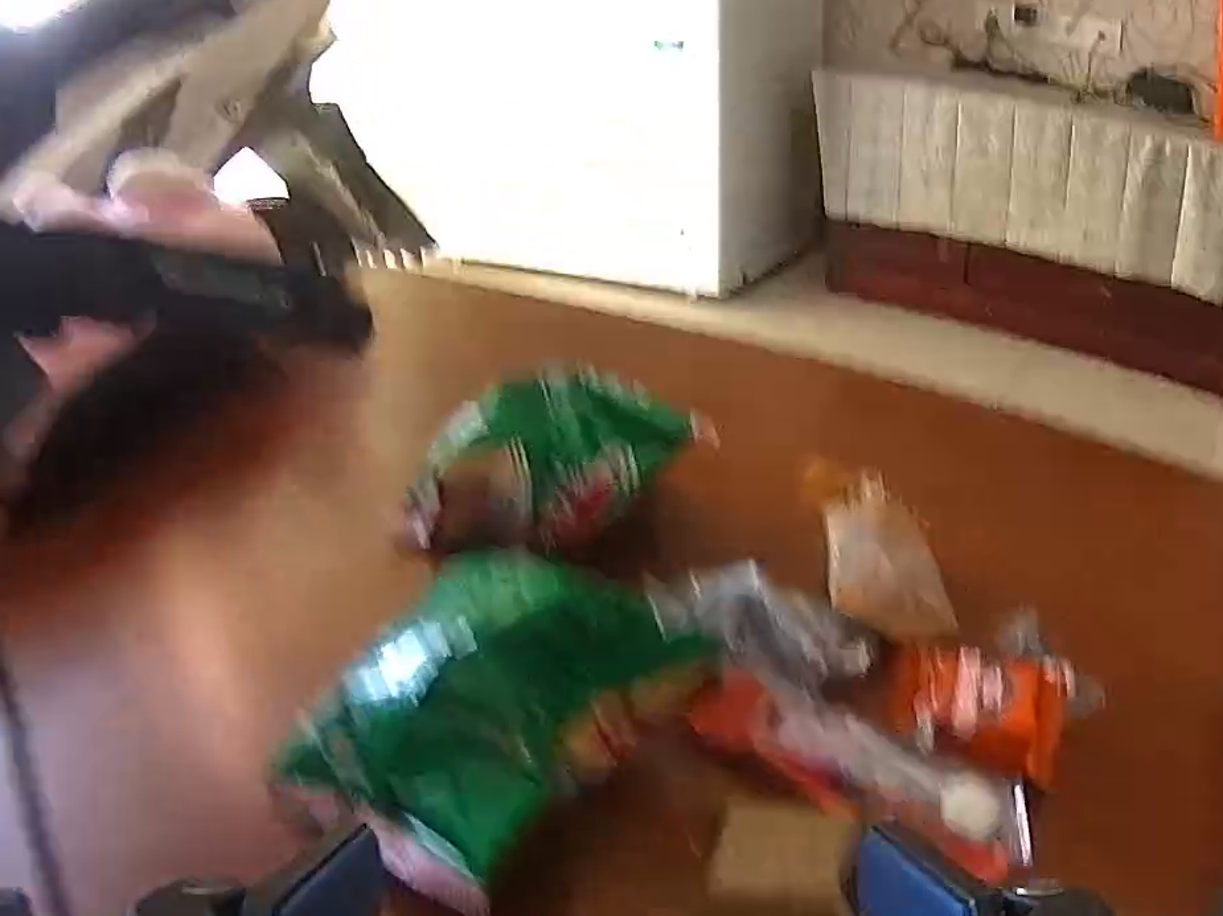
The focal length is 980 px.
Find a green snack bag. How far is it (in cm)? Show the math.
Location: (528, 673)
Edges: (395, 623), (574, 788)
Size in the image = sqrt((574 - 395)**2 + (788 - 623)**2) = 243 px
Actual size ~ 7.7 cm
Distance from the camera = focal length * actual size / size in the image = 980 * 7.7 / 243 = 31.1 cm
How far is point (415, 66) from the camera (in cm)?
207.9
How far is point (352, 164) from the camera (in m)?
1.361
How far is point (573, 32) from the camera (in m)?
1.811
